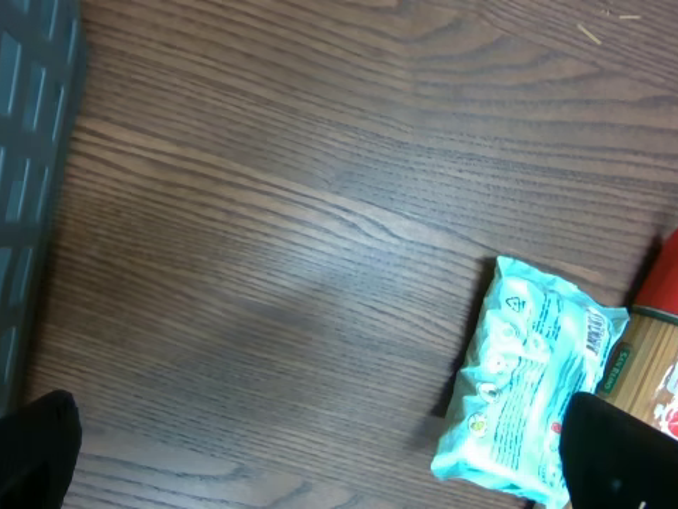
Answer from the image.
[request] Compute the lateral displacement of the teal packet from the center of the fingertips.
[reply] Right: 126 mm
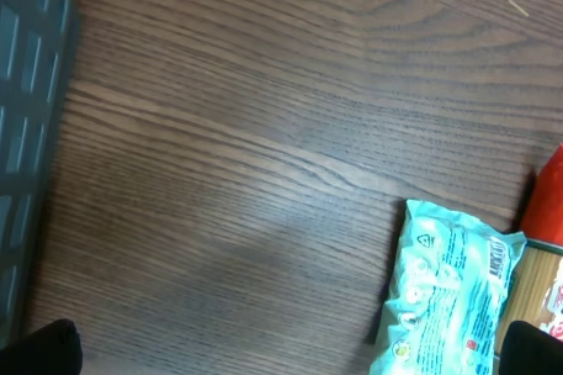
[request] Compute the lateral displacement of the green packet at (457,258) from the center of the fingertips.
[reply] Right: 109 mm
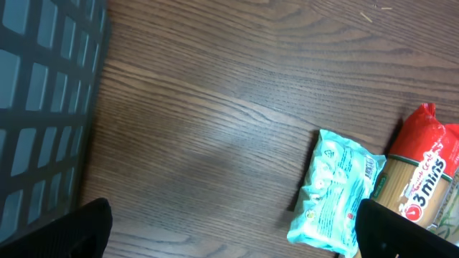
[request] Compute the lateral displacement of the green packet from the center of the fingertips.
[reply] Right: 123 mm
